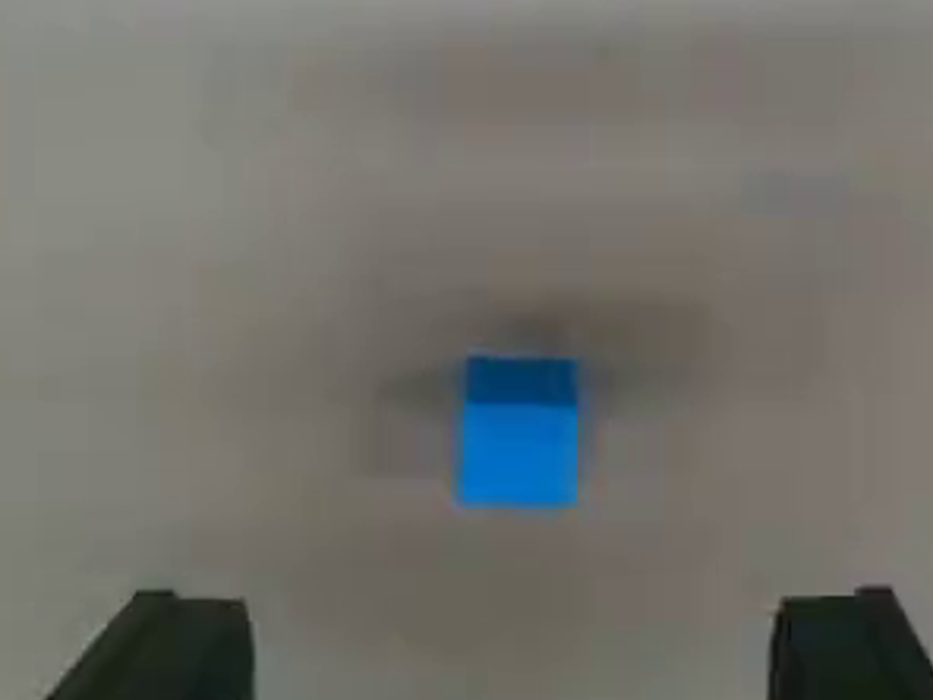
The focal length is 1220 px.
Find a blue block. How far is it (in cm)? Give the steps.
Pixel: (515, 461)
Edges: (518, 361), (518, 506)
Size in pixels = 506 - 361 = 145 px
Physical size ~ 4.6 cm
Distance from the camera = focal length * physical size / size in pixels = 1220 * 4.6 / 145 = 38.7 cm
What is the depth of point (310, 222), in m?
0.383
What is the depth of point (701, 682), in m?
0.445
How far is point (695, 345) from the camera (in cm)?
40.3
